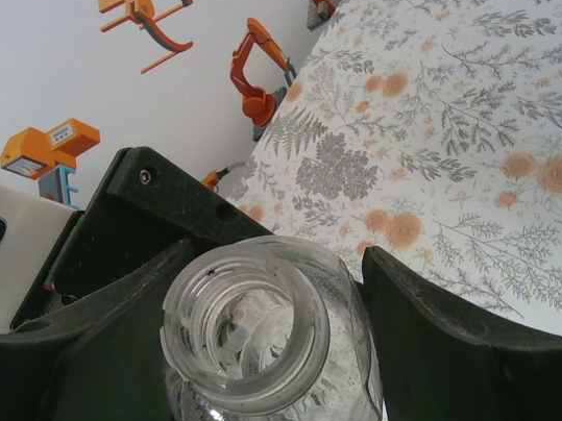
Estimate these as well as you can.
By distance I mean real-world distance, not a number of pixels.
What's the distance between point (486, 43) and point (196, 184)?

Approx. 48.5 centimetres.

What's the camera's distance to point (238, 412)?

Approx. 9.8 centimetres.

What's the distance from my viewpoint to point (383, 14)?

Approx. 64.9 centimetres.

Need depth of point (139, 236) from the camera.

Approx. 16.4 centimetres.

